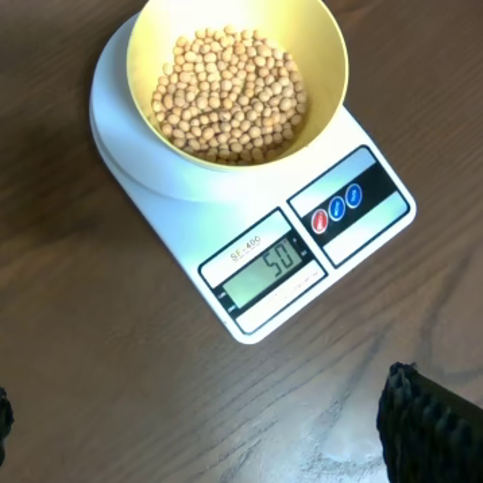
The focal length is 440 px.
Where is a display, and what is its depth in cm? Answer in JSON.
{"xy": [270, 267], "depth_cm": 28.2}
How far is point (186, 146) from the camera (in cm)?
26.0
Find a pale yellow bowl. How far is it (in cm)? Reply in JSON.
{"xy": [294, 22], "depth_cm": 25.7}
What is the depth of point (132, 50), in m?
0.233
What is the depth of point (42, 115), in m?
0.316
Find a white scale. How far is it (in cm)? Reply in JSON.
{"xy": [267, 230], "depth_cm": 28.3}
